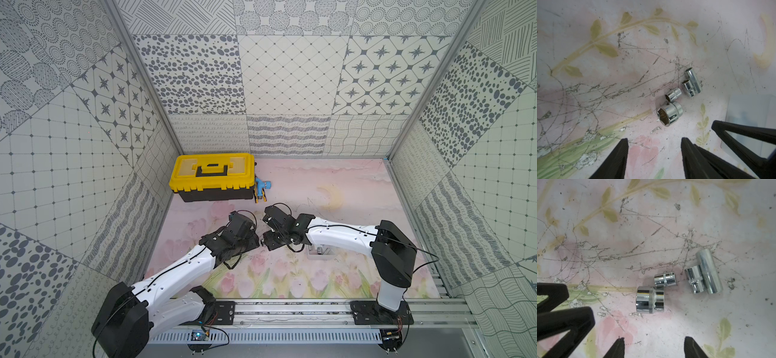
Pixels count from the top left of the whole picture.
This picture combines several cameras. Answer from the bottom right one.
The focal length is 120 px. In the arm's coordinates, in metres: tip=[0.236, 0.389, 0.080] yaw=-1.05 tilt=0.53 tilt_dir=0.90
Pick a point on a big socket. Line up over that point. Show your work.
Big socket: at (650, 299)
Going straight down, the gripper lands at: (664, 318)
Offset right in the picture ≈ -0.012 m
Offset up in the picture ≈ 0.028 m
Picture right, in the arm's axes = (cos(yaw), sin(yaw)) = (cos(-1.05), sin(-1.05)) = (0.498, -0.867)
Picture up, in the arm's axes = (-sin(yaw), cos(yaw)) = (0.867, 0.498)
Move = offset right × picture right + offset up × picture up = -0.012 × (0.498, -0.867) + 0.028 × (0.867, 0.498) = (0.018, 0.024) m
New position = tip + move = (0.236, 0.389) + (0.018, 0.024) = (0.254, 0.413) m
Distance to move = √(0.018² + 0.024²) = 0.030 m
Lined up to begin with (within 0.02 m)? 0.030 ≥ 0.02, so no
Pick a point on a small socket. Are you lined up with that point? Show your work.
Small socket: at (666, 280)
Going straight down, the gripper lands at: (664, 318)
Offset right in the picture ≈ 0.005 m
Offset up in the picture ≈ 0.048 m
Picture right, in the arm's axes = (cos(yaw), sin(yaw)) = (cos(-1.05), sin(-1.05)) = (0.498, -0.867)
Picture up, in the arm's axes = (-sin(yaw), cos(yaw)) = (0.867, 0.498)
Move = offset right × picture right + offset up × picture up = 0.005 × (0.498, -0.867) + 0.048 × (0.867, 0.498) = (0.044, 0.020) m
New position = tip + move = (0.236, 0.389) + (0.044, 0.020) = (0.280, 0.409) m
Distance to move = √(0.044² + 0.020²) = 0.048 m
Lined up (within 0.02 m)? 0.048 ≥ 0.02, so no
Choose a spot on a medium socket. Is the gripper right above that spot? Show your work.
Medium socket: at (693, 279)
Going straight down, the gripper lands at: (664, 318)
Offset right in the picture ≈ 0.036 m
Offset up in the picture ≈ 0.049 m
Picture right, in the arm's axes = (cos(yaw), sin(yaw)) = (cos(-1.05), sin(-1.05)) = (0.498, -0.867)
Picture up, in the arm's axes = (-sin(yaw), cos(yaw)) = (0.867, 0.498)
Move = offset right × picture right + offset up × picture up = 0.036 × (0.498, -0.867) + 0.049 × (0.867, 0.498) = (0.060, -0.007) m
New position = tip + move = (0.236, 0.389) + (0.060, -0.007) = (0.296, 0.382) m
Distance to move = √(0.060² + (-0.007)²) = 0.060 m
Lined up (within 0.02 m)? 0.060 ≥ 0.02, so no
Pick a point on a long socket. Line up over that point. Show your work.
Long socket: at (709, 272)
Going straight down, the gripper lands at: (664, 318)
Offset right in the picture ≈ 0.053 m
Offset up in the picture ≈ 0.056 m
Picture right, in the arm's axes = (cos(yaw), sin(yaw)) = (cos(-1.05), sin(-1.05)) = (0.498, -0.867)
Picture up, in the arm's axes = (-sin(yaw), cos(yaw)) = (0.867, 0.498)
Move = offset right × picture right + offset up × picture up = 0.053 × (0.498, -0.867) + 0.056 × (0.867, 0.498) = (0.075, -0.018) m
New position = tip + move = (0.236, 0.389) + (0.075, -0.018) = (0.311, 0.371) m
Distance to move = √(0.075² + (-0.018)²) = 0.077 m
Lined up to begin with (within 0.02 m)? 0.077 ≥ 0.02, so no
